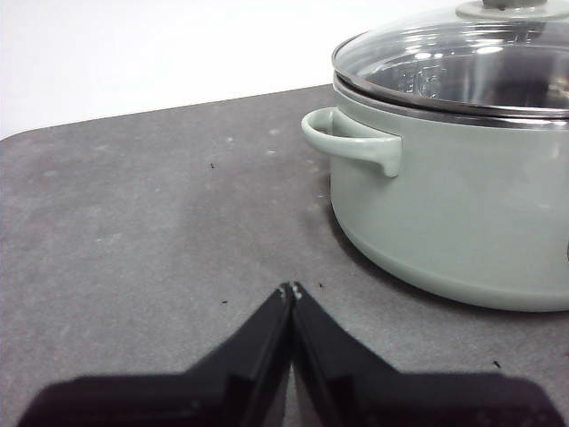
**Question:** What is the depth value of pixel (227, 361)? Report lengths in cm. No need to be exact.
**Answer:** Roughly 8 cm.

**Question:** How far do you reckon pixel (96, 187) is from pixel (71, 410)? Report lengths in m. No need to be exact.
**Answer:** Roughly 0.48 m.

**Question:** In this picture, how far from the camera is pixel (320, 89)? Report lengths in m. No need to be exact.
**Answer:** Roughly 0.75 m.

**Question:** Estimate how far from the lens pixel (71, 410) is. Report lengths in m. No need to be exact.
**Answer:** Roughly 0.05 m.

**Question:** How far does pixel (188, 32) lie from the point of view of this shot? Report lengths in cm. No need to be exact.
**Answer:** Roughly 69 cm.

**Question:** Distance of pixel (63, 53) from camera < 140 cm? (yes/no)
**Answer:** Yes.

